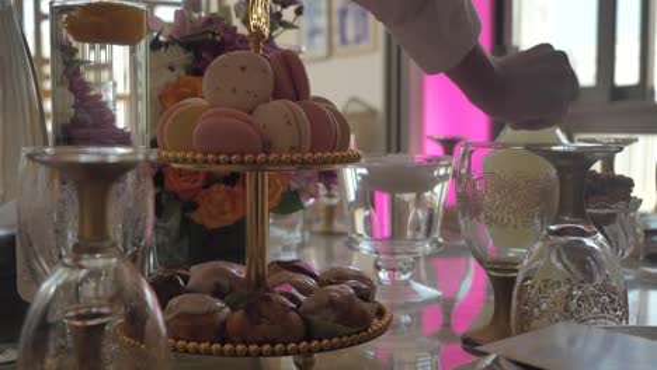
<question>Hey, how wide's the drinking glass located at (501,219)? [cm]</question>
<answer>7.0 centimeters</answer>
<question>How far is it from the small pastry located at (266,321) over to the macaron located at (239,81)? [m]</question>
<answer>0.162 meters</answer>
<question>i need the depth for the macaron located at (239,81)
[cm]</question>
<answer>81.4 centimeters</answer>
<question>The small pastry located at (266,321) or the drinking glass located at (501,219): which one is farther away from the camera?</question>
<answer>the drinking glass</answer>
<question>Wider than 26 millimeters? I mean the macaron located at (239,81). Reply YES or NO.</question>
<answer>YES</answer>
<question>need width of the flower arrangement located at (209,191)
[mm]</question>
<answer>230 millimeters</answer>
